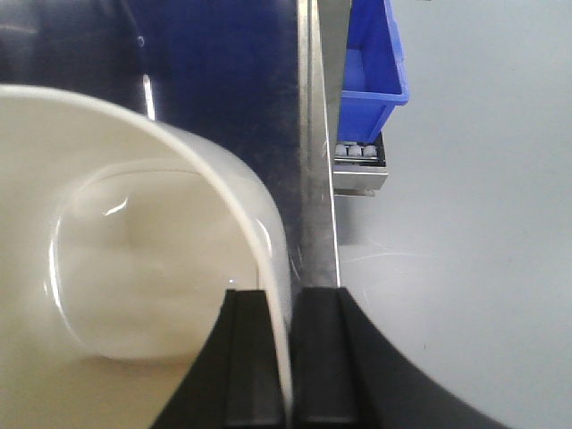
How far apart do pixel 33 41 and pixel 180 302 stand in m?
0.370

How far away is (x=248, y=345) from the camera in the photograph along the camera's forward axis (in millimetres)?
88

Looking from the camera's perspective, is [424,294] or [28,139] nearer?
[28,139]

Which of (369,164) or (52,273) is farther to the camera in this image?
(369,164)

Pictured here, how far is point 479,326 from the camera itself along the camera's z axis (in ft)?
3.448

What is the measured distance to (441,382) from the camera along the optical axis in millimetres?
999

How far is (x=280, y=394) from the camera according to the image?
3.06 inches

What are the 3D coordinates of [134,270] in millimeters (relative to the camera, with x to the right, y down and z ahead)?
(-62, 30, 184)

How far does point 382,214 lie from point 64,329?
3.531ft

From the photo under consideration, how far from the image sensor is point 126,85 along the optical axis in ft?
1.209

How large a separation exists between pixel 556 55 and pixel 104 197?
176.5 centimetres

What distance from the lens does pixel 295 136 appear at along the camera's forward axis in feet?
1.079

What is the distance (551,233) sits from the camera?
1182mm

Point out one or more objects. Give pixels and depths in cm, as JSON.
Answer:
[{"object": "steel tabletop", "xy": [313, 179], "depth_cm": 30.8}, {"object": "white bin", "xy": [135, 224], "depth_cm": 18.3}, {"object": "blue crate", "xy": [371, 63], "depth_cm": 114.7}]

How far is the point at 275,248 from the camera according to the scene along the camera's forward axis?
121 millimetres

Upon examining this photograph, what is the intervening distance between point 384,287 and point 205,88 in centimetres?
84.9

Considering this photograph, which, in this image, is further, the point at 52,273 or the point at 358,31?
the point at 358,31

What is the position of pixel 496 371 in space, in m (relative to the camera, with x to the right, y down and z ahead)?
(0.473, 0.388, 1.003)
